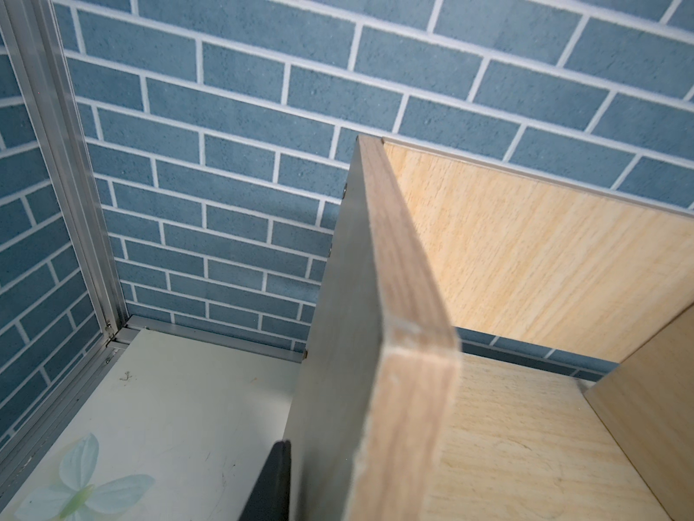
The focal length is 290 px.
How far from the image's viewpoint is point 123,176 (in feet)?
1.189

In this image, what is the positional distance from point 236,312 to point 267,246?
0.144 meters

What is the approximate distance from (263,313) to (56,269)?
0.953 ft

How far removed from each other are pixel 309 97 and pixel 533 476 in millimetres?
341

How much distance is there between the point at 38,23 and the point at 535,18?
472 mm

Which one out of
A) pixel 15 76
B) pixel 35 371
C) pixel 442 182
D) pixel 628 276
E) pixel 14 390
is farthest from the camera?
pixel 35 371

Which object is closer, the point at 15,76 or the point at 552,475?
the point at 552,475

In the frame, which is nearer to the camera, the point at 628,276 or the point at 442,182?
the point at 442,182

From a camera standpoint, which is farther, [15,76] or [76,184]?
[76,184]

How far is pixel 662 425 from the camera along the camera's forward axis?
0.175 metres

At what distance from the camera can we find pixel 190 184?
36.6 centimetres

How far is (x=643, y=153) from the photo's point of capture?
1.112 ft

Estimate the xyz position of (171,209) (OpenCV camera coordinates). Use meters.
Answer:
(-0.244, -0.066, 0.384)

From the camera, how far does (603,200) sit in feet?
0.479

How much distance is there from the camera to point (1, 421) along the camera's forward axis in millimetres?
313

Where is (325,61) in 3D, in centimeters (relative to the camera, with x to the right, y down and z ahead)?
(-2.3, -18.6, 29.9)

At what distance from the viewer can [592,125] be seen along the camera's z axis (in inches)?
12.85

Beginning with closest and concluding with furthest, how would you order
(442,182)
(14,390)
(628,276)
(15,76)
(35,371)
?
1. (442,182)
2. (628,276)
3. (15,76)
4. (14,390)
5. (35,371)

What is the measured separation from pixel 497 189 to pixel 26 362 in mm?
549

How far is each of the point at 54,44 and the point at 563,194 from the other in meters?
0.469

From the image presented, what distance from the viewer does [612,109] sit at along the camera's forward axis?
319 millimetres

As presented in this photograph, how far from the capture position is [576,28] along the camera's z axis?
0.286m

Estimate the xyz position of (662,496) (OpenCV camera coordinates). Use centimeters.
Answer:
(16.7, 11.8, 16.7)
